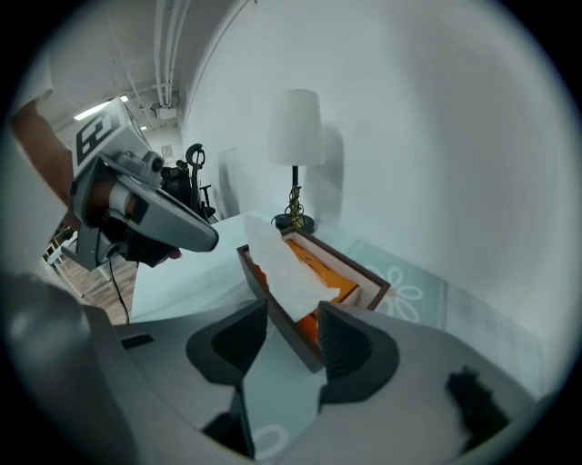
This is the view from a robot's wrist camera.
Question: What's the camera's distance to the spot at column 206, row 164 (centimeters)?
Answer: 151.1 cm.

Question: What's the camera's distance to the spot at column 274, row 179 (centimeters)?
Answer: 61.3 cm.

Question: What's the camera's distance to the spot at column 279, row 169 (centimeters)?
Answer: 56.2 cm.

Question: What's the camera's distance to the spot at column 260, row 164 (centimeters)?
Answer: 65.2 cm.

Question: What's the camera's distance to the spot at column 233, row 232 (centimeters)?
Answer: 45.5 cm.

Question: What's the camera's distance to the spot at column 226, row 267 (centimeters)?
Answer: 31.2 cm.

